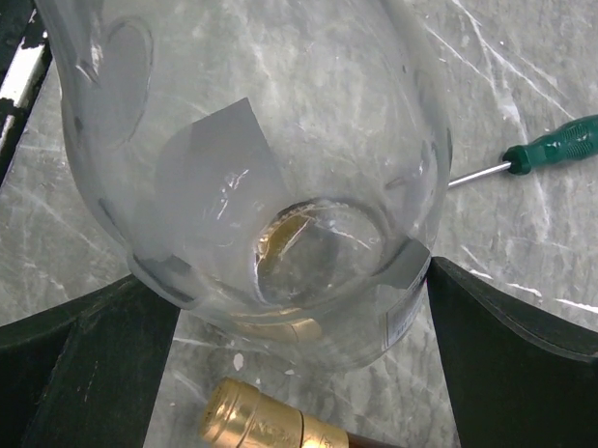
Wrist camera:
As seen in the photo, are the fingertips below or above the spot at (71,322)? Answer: above
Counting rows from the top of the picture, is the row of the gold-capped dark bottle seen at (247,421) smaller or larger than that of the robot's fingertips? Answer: larger
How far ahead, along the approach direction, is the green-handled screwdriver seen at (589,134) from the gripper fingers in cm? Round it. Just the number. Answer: 13
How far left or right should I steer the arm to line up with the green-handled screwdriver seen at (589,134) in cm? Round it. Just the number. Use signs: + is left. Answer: -18
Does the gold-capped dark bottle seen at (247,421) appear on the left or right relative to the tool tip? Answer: left
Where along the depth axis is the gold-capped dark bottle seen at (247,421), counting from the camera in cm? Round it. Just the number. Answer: 18
